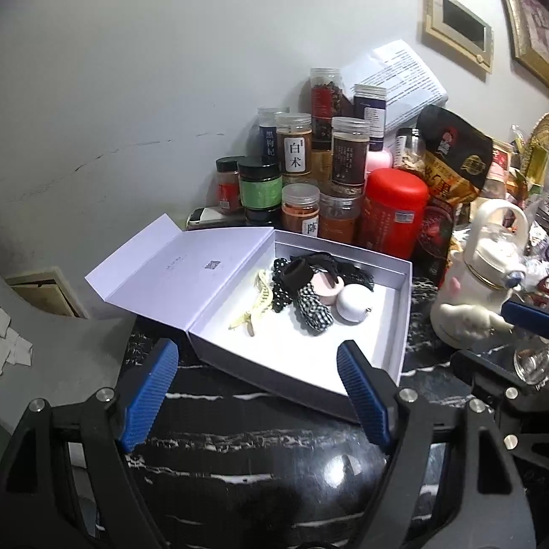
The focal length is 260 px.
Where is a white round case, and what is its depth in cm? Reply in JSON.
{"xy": [350, 303], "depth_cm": 31.2}
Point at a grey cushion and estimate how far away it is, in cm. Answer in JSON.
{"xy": [55, 338], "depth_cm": 63.8}
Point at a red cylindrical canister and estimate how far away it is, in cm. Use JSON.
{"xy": [393, 211], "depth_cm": 32.5}
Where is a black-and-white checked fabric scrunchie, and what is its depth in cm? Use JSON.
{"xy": [310, 310], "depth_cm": 30.9}
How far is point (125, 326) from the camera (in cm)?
70.0
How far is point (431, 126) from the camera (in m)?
0.32
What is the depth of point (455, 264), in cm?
24.5
